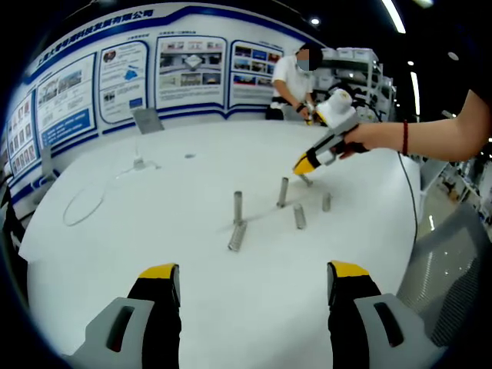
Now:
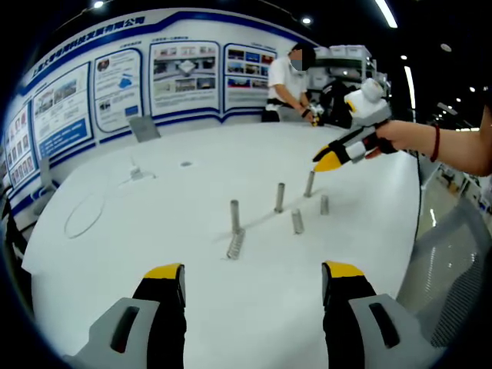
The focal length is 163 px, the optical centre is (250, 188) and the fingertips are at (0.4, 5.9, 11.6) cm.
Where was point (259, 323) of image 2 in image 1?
[260, 317]
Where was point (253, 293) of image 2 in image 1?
[254, 286]
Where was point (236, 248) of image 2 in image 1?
[237, 240]
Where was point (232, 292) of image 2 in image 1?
[233, 285]
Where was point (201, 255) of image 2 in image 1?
[203, 247]
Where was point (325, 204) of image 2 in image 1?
[327, 200]
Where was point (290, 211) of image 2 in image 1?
[293, 206]
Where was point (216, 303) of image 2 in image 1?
[217, 295]
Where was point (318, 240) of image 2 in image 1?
[320, 236]
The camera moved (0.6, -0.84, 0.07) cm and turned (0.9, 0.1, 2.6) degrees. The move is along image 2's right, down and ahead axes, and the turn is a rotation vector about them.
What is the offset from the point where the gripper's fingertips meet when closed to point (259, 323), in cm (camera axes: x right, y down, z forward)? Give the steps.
In image 1: (260, 317)
Lens distortion: too large to triangulate
Estimated depth: about 13.3 cm
Right of the camera: about 1.0 cm
Down from the camera: about 14.7 cm
Offset = (right, down, depth) - fingertips = (1.0, 14.7, 13.3) - (0.4, 5.9, 11.6) = (0.6, 8.8, 1.7) cm
Between the fingers? no
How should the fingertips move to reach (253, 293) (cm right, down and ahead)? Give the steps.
In image 1: (254, 286)
Lens distortion: too large to triangulate
Estimated depth: about 16.7 cm
Right of the camera: about 0.3 cm
Down from the camera: about 12.6 cm
Offset = (right, down, depth) - fingertips = (0.3, 12.6, 16.7) - (0.4, 5.9, 11.6) = (-0.1, 6.7, 5.1) cm
Between the fingers? no
